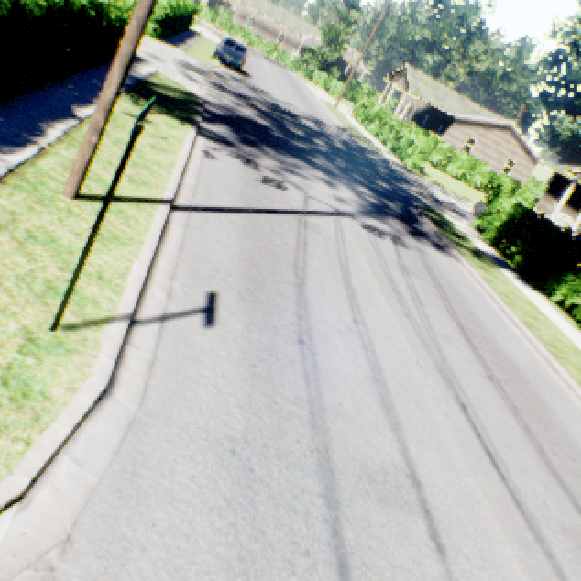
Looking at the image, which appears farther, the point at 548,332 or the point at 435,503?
the point at 548,332

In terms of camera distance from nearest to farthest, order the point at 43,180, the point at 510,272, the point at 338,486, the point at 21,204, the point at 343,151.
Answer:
1. the point at 338,486
2. the point at 21,204
3. the point at 43,180
4. the point at 510,272
5. the point at 343,151

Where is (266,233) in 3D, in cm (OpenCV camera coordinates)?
(-42, -114, 1138)

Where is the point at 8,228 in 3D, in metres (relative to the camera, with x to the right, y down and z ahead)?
(-3.15, -0.74, 6.87)

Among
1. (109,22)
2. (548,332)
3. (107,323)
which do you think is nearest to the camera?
(107,323)

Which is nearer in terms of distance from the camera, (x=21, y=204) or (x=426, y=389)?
(x=21, y=204)

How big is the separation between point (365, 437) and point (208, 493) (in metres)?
2.36

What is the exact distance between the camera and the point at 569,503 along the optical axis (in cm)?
755

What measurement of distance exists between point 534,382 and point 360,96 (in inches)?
1805

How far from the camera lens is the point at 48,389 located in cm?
497

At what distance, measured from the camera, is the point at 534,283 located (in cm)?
2096

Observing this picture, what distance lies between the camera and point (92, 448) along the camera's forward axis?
4757mm

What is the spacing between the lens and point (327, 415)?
6741 millimetres

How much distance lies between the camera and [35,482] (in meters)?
4.27

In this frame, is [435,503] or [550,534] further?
[550,534]

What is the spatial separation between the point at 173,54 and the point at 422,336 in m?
23.8

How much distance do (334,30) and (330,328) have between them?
68151 mm

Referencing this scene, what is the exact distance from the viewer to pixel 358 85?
250ft

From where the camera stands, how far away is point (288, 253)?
1094 centimetres

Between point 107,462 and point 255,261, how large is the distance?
5.52 meters

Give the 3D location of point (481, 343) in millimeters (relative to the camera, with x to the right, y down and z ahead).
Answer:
(3881, 1039, 11668)

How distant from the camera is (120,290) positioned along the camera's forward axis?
681 cm

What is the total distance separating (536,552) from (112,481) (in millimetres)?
4475
